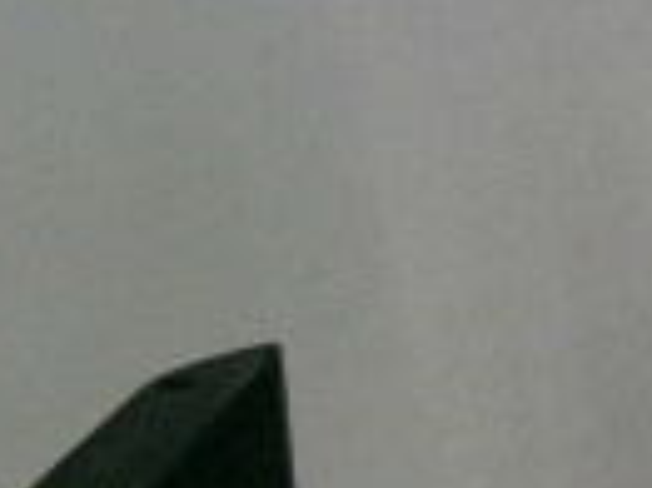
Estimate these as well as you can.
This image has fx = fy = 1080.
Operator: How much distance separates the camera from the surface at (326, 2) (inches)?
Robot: 9.3 in
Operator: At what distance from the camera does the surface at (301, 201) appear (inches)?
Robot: 9.0 in
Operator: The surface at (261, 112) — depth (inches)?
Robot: 9.2 in
